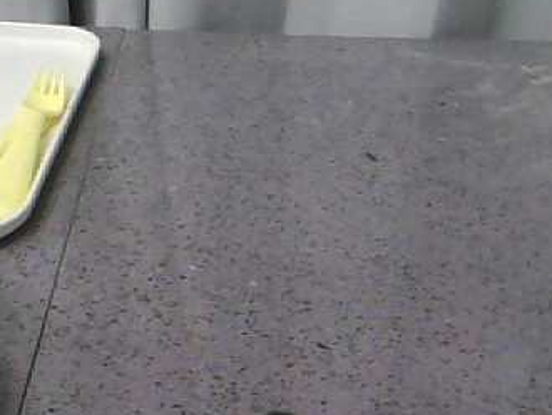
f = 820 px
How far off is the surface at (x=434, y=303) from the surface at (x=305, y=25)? 0.362 m
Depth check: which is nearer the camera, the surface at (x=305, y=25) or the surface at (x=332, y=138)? the surface at (x=332, y=138)
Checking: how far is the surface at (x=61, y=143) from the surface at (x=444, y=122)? 0.252 m
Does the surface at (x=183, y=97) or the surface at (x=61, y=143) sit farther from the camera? the surface at (x=183, y=97)
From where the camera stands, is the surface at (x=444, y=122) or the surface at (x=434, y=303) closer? the surface at (x=434, y=303)
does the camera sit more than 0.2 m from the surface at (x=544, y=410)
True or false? true
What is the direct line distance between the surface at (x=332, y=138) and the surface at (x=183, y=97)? 0.110 m
